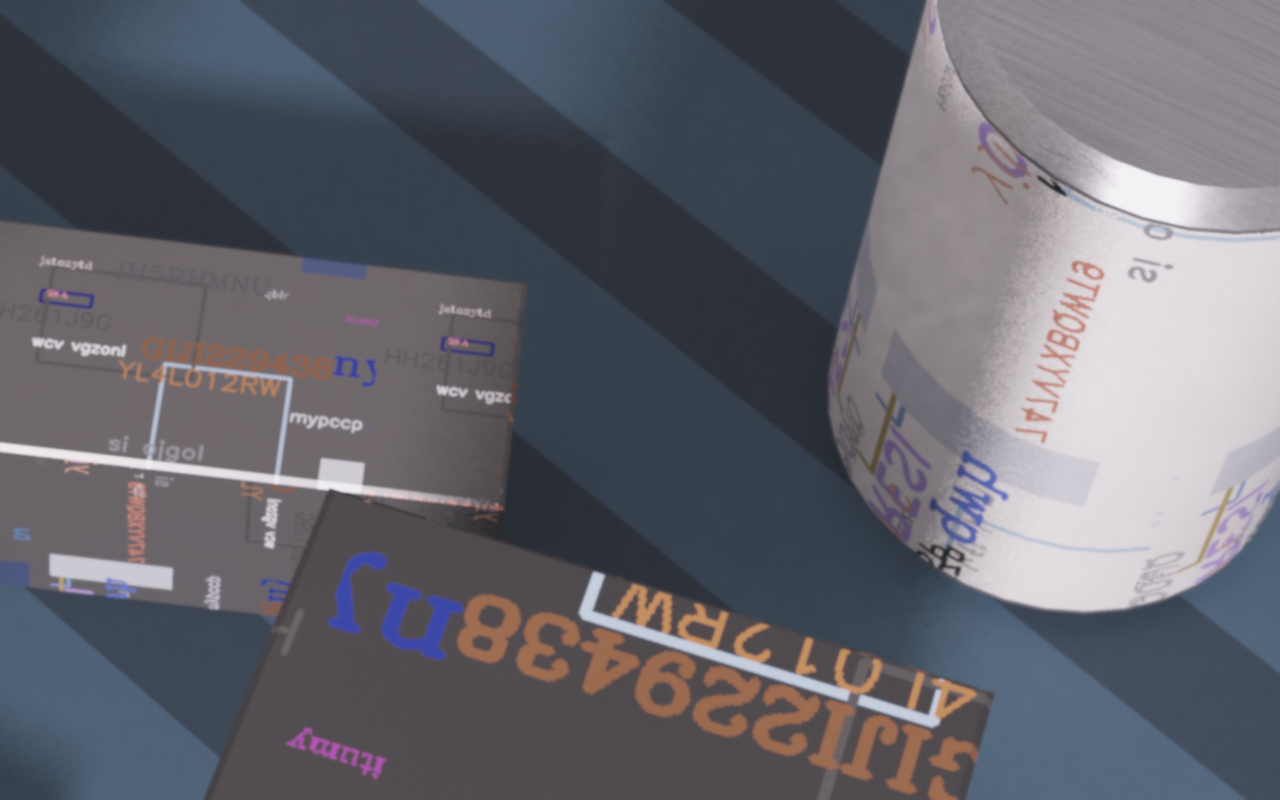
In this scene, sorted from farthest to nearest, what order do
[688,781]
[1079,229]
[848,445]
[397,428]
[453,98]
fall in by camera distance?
[453,98] > [848,445] > [397,428] > [1079,229] > [688,781]

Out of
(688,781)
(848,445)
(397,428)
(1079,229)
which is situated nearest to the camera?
(688,781)

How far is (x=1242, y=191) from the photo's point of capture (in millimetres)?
544

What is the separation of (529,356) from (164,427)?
81mm

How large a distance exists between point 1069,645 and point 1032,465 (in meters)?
0.044

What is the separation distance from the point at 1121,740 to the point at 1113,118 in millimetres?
117

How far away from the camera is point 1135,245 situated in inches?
21.66

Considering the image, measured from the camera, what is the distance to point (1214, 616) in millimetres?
637

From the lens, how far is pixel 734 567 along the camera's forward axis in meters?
0.632

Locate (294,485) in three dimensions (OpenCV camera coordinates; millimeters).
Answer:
(-50, 12, 586)

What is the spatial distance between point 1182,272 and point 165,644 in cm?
16.7

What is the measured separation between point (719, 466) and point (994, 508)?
52 millimetres

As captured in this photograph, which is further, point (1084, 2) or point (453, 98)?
point (453, 98)

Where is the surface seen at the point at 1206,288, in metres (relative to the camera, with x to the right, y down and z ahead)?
(0.078, -0.015, 0.556)

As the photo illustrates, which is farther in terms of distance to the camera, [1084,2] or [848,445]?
[848,445]

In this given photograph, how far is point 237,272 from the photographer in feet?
1.984

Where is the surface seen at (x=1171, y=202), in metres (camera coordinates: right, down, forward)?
(0.071, -0.026, 0.544)

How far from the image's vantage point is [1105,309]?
563 mm

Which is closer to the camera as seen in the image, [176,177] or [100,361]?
[100,361]

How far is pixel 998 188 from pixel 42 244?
0.146 metres

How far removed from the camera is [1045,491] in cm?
60.3

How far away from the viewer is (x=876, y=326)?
2.002ft

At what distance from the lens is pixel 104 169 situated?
661 millimetres
